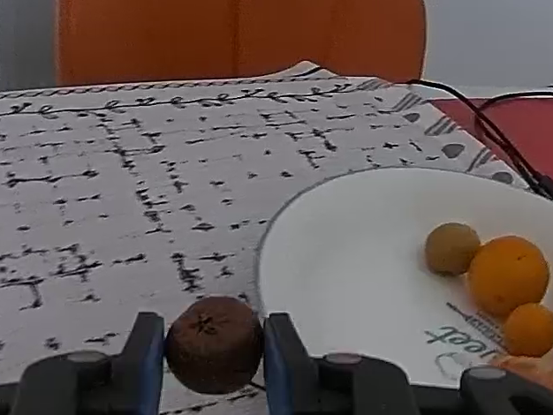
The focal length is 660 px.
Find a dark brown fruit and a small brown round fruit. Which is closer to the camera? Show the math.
Dark brown fruit: pixel (215, 338), depth: about 13.0 cm
Small brown round fruit: pixel (451, 246), depth: about 30.0 cm
Depths: 13.0 < 30.0
Closer to the camera: dark brown fruit
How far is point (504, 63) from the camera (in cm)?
103.3
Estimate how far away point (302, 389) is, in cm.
10.1
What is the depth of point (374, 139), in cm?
43.1
